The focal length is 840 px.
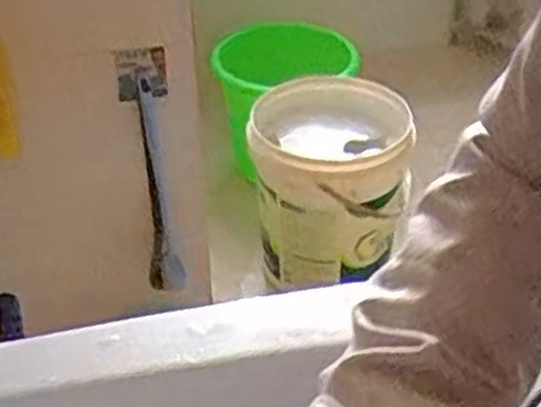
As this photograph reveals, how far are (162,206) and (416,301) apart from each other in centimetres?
133.9

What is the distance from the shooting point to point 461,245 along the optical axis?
35.3 centimetres

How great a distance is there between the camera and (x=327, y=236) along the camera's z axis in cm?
164.4

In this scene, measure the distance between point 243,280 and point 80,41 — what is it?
778 mm

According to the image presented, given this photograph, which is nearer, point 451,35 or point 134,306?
point 134,306

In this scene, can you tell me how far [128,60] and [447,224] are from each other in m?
1.028

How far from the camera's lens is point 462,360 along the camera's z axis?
0.337 metres

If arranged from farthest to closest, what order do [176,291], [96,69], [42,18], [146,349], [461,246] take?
[176,291] > [96,69] > [42,18] > [146,349] > [461,246]

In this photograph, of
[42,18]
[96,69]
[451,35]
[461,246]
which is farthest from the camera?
[451,35]

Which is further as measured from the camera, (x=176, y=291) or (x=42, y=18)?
(x=176, y=291)

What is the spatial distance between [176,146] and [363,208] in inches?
14.73

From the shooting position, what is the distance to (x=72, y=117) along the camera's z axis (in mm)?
1322

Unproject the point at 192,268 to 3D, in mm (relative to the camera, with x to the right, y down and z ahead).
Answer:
(-167, 138, 1794)

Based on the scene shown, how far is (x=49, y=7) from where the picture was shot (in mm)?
1143

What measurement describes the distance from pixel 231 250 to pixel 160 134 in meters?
0.417

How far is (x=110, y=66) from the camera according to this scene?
133.4cm

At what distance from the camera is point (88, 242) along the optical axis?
1541mm

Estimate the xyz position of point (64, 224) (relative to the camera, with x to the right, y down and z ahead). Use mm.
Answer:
(-357, 36, 1467)

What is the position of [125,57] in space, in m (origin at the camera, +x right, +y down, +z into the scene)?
(-0.224, -0.224, 1.318)

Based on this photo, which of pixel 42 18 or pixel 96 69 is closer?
pixel 42 18

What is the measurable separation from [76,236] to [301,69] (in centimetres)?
80.9

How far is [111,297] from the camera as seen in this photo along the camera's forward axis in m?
1.643

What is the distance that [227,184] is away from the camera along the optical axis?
1802mm
